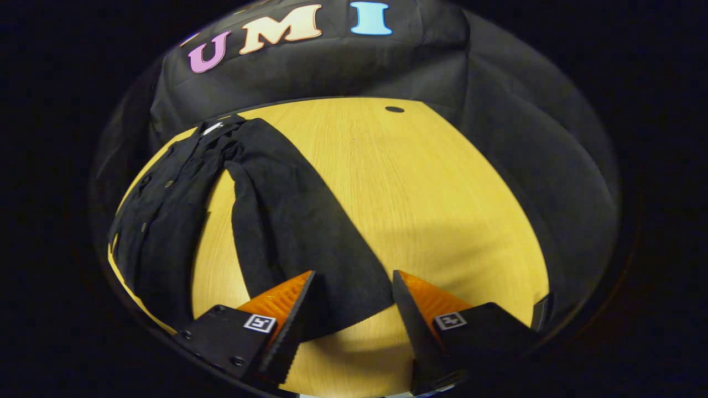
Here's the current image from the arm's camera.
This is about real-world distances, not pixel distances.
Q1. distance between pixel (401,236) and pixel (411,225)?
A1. 20 millimeters

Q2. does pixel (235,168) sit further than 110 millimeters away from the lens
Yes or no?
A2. yes

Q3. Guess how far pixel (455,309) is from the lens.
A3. 79 millimeters

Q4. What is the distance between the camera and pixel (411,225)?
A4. 196 millimeters

